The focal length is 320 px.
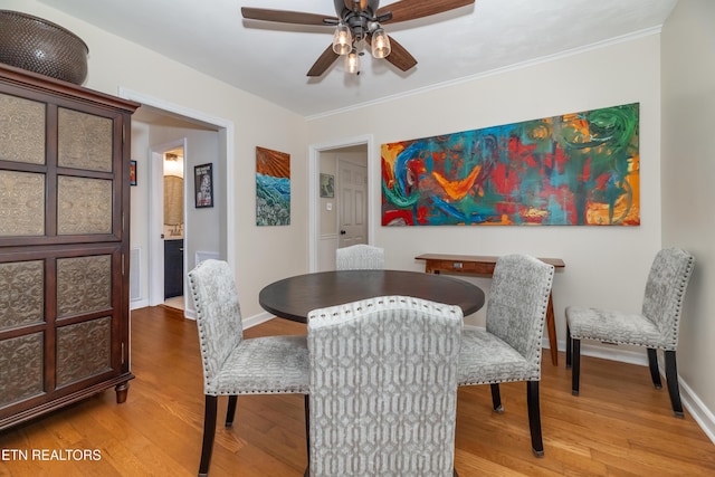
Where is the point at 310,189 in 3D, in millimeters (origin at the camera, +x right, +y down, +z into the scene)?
(-615, -637, 4117)

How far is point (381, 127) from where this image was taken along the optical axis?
3529mm

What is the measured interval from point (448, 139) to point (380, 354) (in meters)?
2.74

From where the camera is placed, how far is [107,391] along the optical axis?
209 centimetres

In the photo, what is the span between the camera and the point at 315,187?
13.5 feet

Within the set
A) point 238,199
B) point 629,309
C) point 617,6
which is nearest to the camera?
point 617,6

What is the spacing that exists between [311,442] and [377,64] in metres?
2.84

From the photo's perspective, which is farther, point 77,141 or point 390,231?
point 390,231

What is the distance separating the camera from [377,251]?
2719 mm

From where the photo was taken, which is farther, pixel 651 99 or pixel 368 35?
pixel 651 99

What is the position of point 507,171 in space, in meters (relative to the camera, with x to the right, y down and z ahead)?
(1.33, -0.59, 2.82)

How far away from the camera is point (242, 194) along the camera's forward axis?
333cm

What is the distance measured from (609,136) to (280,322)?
349 centimetres

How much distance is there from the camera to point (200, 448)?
158cm

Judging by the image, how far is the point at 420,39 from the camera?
2416mm

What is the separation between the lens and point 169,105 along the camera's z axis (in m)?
2.66

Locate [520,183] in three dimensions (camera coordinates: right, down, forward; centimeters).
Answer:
(142, -48, 278)

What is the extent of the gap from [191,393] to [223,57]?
259 centimetres

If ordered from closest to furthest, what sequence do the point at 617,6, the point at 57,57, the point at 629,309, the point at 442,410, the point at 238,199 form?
1. the point at 442,410
2. the point at 57,57
3. the point at 617,6
4. the point at 629,309
5. the point at 238,199

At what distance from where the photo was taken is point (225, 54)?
2598 mm

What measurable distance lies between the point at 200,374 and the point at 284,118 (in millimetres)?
2866

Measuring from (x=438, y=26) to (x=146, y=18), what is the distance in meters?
2.00

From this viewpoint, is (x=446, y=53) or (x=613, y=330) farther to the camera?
(x=446, y=53)
